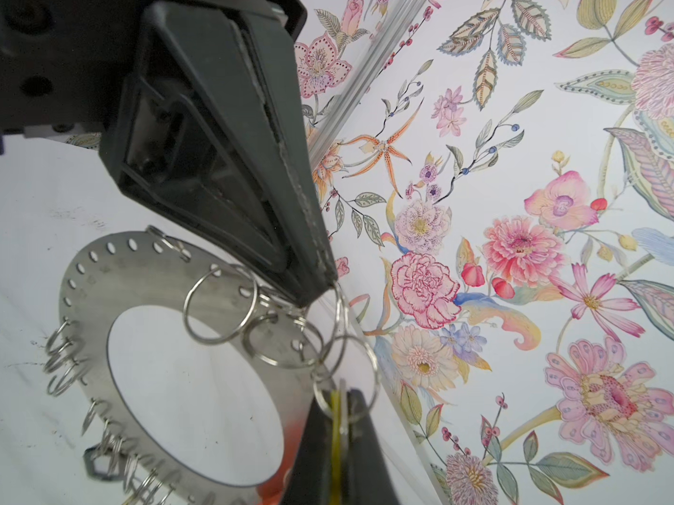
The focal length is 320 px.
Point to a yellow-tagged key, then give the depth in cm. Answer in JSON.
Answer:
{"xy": [336, 429], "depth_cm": 8.1}

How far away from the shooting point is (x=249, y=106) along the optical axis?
0.279 feet

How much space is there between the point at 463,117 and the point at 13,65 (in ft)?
2.17

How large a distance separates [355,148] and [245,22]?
0.73m

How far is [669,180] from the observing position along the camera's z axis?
1.376ft

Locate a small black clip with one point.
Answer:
(97, 465)

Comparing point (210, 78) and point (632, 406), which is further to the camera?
point (632, 406)

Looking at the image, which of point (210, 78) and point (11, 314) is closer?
point (210, 78)

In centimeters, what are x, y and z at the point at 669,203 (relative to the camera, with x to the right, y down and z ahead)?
(43.7, -6.2, 42.0)

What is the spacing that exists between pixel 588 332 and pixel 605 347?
0.02m

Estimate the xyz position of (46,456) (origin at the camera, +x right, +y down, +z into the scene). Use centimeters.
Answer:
(-26.7, 17.4, 30.7)

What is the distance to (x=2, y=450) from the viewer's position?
0.29m

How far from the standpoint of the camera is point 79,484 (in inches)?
12.22

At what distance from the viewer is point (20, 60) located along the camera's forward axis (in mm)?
72

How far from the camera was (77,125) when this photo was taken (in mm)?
99

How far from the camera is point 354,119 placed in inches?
31.58

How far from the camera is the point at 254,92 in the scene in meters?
0.09

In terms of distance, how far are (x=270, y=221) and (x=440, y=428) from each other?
647 mm
